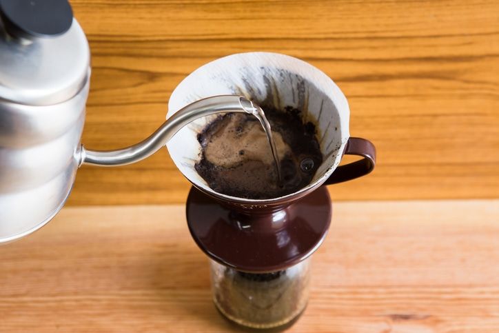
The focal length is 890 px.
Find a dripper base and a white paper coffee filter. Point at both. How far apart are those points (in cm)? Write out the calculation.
Dripper base: pixel (259, 231), depth ≈ 63.4 cm
White paper coffee filter: pixel (263, 91), depth ≈ 62.3 cm
Difference in the image plane ≈ 9.9 cm
Depth difference = 63.4 − 62.3 = 1.1 cm
Straight-line distance = √(difference in the image plane² + depth difference²) = √(9.9² + 1.1²) = 10.0 cm
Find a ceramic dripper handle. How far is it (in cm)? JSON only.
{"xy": [356, 165], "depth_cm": 61.2}
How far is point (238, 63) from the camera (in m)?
0.614
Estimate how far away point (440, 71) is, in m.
0.693
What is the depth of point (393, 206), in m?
0.787
